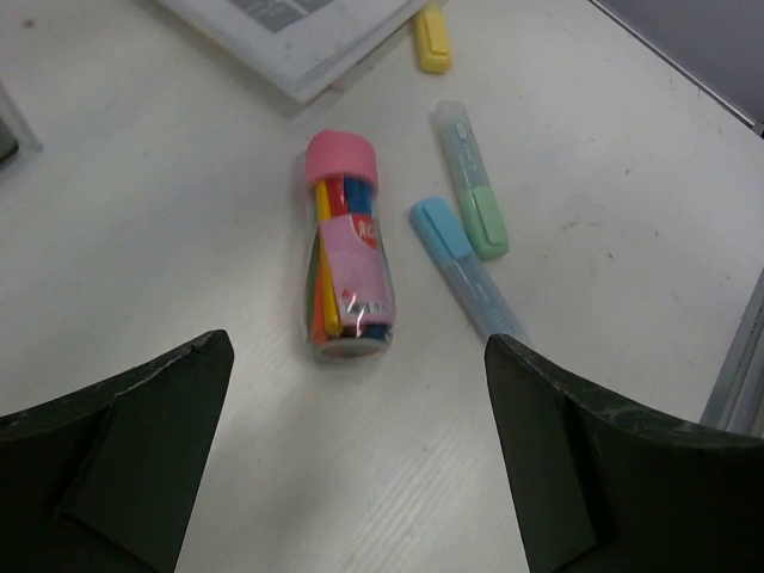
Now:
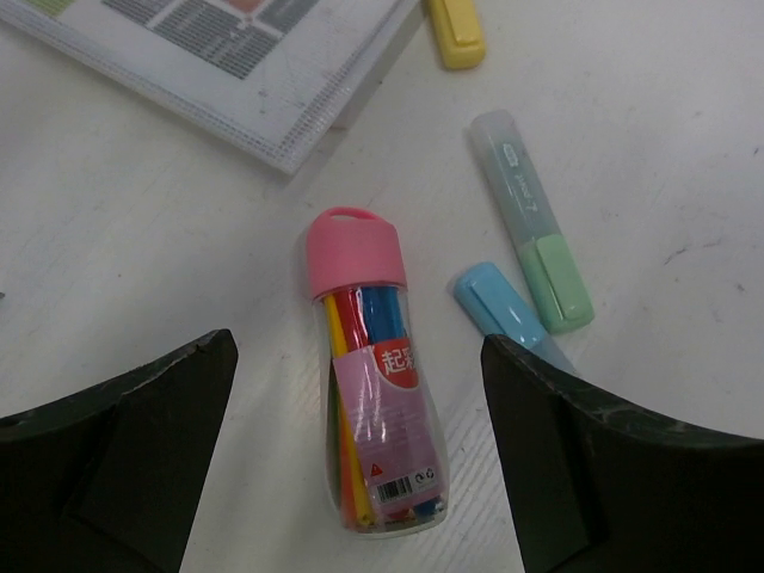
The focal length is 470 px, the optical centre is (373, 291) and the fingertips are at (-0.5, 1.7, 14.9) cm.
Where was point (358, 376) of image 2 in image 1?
[339, 233]
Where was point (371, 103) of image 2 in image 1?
[364, 78]
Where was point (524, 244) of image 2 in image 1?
[464, 191]
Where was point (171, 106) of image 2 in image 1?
[214, 36]
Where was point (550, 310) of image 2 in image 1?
[479, 238]
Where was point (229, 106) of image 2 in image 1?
[262, 48]
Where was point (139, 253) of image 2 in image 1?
[165, 142]
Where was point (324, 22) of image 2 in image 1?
[339, 13]
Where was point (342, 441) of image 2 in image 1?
[319, 275]
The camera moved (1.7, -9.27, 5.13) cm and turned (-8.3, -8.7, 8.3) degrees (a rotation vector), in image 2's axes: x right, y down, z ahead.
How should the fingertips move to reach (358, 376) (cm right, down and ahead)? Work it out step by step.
In image 1: (339, 233)
Lens distortion: small
With the camera's turn undone = (339, 233) rotated by (8.3, 8.7, -8.3) degrees = (397, 163)
Parallax in y = 163 - 376 = -213 px
Pixels from centre = 163 - 291 = -128 px
Depth = (focal length * move down - pixels from centre * move ahead) / parallax = (470 * (-9.27) - (-128) * 5.13) / (-213) = (-4356.9 - (-656.64)) / (-213) = -3700.26 / (-213) = 17.4 cm
Right of the camera = (x - centre x) * depth / focal length = (358 - 373) * 17.4 / 470 = -0.6 cm
Down from the camera = (y - centre y) * depth / focal length = (376 - 291) * 17.4 / 470 = 3.1 cm
From the fingertips = (right, down, depth) - fingertips = (-0.6, 3.1, 17.4) - (-0.5, 1.7, 14.9) = (-0.1, 1.4, 2.5) cm
Between the fingers? no
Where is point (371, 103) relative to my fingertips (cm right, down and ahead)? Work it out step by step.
In image 1: (364, 78)
Lens distortion: small
With the camera's turn undone = (364, 78) rotated by (8.3, 8.7, -8.3) degrees = (399, -13)
Parallax in y = -13 - 103 = -116 px
Pixels from centre = -13 - 291 = -304 px
Depth = (focal length * move down - pixels from centre * move ahead) / parallax = (470 * (-9.27) - (-304) * 5.13) / (-116) = (-4356.9 - (-1559.52)) / (-116) = -2797.38 / (-116) = 24.1 cm
Right of the camera = (x - centre x) * depth / focal length = (371 - 373) * 24.1 / 470 = -0.1 cm
Down from the camera = (y - centre y) * depth / focal length = (103 - 291) * 24.1 / 470 = -9.6 cm
From the fingertips = (right, down, depth) - fingertips = (-0.1, -9.6, 24.1) - (-0.5, 1.7, 14.9) = (0.4, -11.3, 9.2) cm
Between the fingers? no
